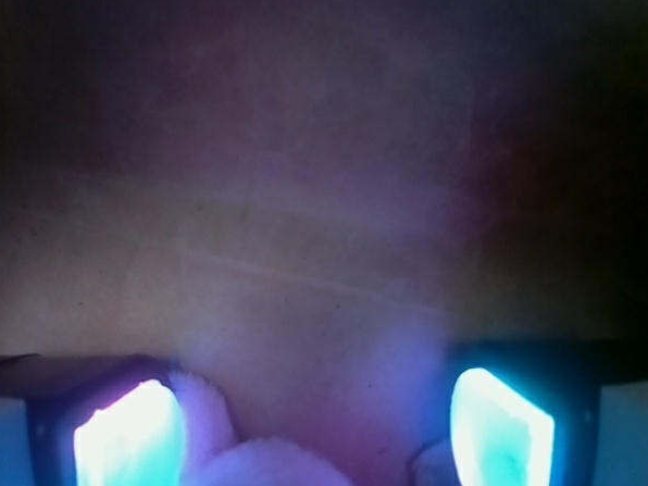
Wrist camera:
Q: Find the distance between point [125, 95] and point [406, 190]. Use millimeters. Return JSON.
A: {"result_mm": 68}
Q: Camera-to-point [406, 190] range in millimeters? Return JSON.
A: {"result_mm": 81}
Q: the camera and point [528, 318] more than 40 millimeters apart? Return JSON.
A: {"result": true}
Q: From this vantage point, how far off is point [482, 119] in millimeters? Return JSON.
A: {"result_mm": 81}
Q: How far into the scene is point [555, 191], counting from the camera in millimeters? Return JSON.
A: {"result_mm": 81}
Q: How far is it from point [528, 318] over to point [555, 191] in millimeters? Return JSON.
A: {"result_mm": 29}
